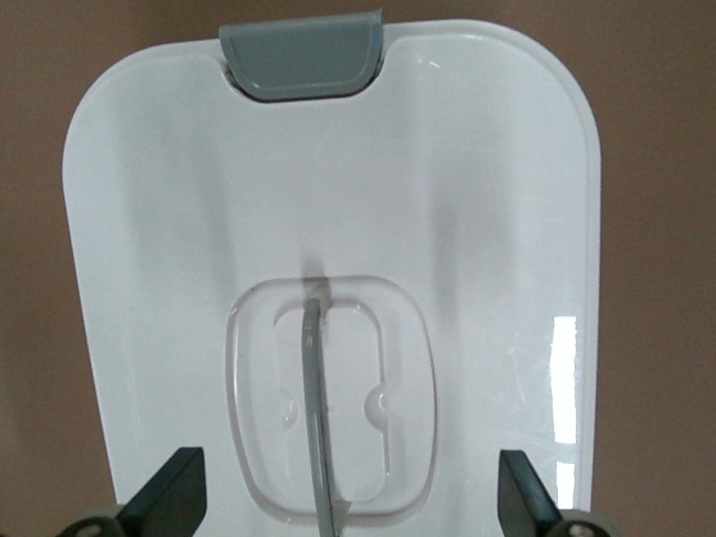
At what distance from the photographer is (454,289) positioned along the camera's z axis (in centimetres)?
21.0

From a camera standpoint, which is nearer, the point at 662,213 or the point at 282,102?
the point at 282,102

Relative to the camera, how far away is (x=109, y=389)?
24.2 cm

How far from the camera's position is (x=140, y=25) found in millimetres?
364

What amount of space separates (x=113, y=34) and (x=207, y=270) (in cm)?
24.7

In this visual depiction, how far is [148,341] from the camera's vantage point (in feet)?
0.766

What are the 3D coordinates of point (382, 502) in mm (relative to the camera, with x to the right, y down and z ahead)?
(12, 115, 238)

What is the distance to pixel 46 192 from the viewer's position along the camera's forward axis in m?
0.393

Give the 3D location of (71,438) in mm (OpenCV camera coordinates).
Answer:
(-242, 144, 424)

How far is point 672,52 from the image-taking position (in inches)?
12.57

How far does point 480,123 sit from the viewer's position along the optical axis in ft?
0.640

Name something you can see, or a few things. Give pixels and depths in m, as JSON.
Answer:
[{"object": "grey handle", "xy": [315, 413], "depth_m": 0.215}]

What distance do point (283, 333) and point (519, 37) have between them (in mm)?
158

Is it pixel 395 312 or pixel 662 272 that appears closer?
pixel 395 312

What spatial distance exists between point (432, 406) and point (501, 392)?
32mm

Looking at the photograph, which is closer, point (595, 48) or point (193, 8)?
point (595, 48)

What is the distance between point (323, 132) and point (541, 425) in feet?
0.517

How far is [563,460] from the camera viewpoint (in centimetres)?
21.8
